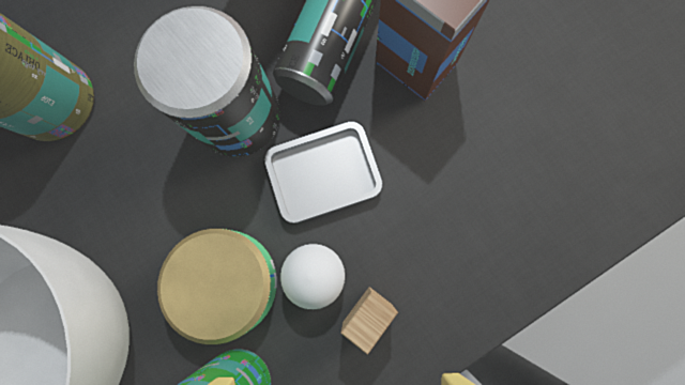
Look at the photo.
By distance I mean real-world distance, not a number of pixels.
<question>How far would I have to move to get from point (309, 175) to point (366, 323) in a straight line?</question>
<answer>0.130m</answer>
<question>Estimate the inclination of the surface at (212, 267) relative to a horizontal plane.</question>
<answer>0°</answer>
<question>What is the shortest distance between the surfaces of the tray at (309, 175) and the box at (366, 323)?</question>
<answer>0.067m</answer>
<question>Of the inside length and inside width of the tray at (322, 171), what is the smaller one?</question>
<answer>0.056m</answer>
